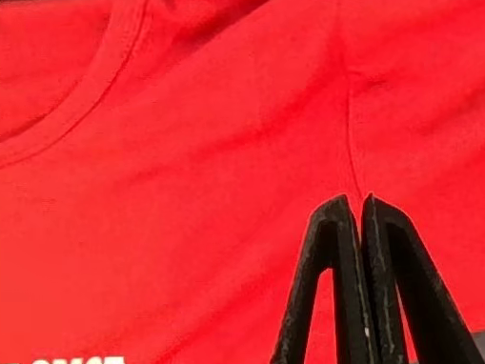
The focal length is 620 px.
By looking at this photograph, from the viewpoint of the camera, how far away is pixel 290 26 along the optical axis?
269mm

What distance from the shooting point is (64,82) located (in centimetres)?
32.0

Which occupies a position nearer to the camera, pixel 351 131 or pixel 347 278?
pixel 347 278

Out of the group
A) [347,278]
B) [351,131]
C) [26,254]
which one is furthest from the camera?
[26,254]

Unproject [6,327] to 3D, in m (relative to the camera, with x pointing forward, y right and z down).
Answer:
(0.343, -0.127, 0.079)

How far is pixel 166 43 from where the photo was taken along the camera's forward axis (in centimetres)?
29.7

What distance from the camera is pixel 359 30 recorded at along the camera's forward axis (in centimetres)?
25.5

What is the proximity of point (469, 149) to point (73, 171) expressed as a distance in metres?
0.192

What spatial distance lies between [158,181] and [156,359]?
9.0 centimetres

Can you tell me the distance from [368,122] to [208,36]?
0.087m

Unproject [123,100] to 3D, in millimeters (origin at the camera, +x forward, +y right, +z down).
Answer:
(308, -57, -39)

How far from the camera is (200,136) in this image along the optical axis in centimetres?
29.3

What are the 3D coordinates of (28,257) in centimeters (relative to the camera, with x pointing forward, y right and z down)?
(33.4, -11.1, 4.0)

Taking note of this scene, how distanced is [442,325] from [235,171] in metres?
0.202

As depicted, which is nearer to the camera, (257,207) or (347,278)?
(347,278)

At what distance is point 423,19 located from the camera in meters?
0.248

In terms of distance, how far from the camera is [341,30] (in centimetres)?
25.9

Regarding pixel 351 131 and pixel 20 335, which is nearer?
pixel 351 131

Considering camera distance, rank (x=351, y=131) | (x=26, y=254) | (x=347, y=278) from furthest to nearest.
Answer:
(x=26, y=254) → (x=351, y=131) → (x=347, y=278)

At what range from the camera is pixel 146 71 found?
0.992 feet

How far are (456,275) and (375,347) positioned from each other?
0.563ft

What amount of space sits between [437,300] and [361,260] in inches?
0.61

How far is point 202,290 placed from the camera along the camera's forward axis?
0.982 feet
